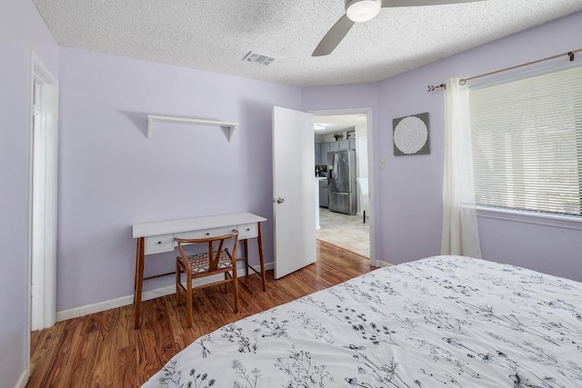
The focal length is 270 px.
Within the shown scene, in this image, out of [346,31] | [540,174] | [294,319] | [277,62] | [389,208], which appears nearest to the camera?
[294,319]

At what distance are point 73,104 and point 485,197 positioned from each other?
12.2 feet

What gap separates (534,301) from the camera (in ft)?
3.80

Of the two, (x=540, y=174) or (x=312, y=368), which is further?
(x=540, y=174)

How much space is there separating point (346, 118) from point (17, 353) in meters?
5.82

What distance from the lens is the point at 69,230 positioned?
7.43 ft

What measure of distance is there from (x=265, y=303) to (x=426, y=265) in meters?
1.52

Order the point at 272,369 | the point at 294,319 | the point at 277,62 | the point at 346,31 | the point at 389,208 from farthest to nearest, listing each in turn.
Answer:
the point at 389,208, the point at 277,62, the point at 346,31, the point at 294,319, the point at 272,369

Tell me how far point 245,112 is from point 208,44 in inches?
35.7

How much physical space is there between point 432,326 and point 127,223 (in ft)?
8.34

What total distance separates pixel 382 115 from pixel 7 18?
3222mm

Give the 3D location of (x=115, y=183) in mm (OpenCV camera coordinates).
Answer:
(-1596, -99, 2438)

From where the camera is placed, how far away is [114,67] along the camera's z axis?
2.43 metres

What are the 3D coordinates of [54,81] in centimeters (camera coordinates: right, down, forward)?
(-182, -86, 206)

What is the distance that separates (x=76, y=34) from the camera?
81.7 inches

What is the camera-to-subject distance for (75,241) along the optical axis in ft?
7.52

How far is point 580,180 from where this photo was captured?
1.93 metres

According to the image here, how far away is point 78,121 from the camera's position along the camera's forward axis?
2287 millimetres

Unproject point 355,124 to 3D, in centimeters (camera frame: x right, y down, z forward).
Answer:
(163, -178, 685)

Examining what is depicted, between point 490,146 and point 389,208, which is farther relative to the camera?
point 389,208

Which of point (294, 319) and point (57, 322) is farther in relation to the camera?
point (57, 322)

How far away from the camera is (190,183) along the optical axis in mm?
2787

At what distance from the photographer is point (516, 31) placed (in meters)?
2.14
